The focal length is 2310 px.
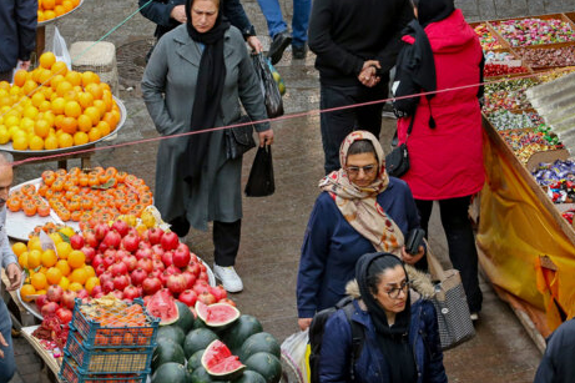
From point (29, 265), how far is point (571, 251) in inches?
127

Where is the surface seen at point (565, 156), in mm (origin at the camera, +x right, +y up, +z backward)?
(1850, 232, -15310)

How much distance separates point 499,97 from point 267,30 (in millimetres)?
6271

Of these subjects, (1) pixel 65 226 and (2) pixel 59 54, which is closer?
(1) pixel 65 226

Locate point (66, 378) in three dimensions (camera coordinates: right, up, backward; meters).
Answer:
(-1.13, -0.96, -11.82)

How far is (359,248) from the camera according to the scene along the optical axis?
11.8 metres

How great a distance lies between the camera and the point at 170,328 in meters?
12.4

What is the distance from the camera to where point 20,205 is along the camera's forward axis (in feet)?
48.9

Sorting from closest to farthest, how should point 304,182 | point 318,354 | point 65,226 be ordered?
point 318,354
point 65,226
point 304,182

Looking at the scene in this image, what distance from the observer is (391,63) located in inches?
624

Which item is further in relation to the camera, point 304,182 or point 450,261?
point 304,182

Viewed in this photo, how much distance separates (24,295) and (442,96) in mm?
2815

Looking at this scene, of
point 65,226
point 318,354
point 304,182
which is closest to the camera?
point 318,354

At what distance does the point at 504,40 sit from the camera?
18.3 metres

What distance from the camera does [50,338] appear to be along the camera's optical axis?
12.6 m

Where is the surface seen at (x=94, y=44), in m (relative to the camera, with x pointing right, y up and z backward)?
(-1.61, 1.23, -19.24)

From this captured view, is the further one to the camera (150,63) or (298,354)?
(150,63)

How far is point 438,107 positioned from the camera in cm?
1402

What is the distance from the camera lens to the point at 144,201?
15.2 meters

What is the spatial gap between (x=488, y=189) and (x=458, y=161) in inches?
71.2

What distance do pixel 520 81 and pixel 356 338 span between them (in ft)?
23.6

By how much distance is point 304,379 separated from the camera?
1160 cm

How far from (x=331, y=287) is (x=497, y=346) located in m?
2.89
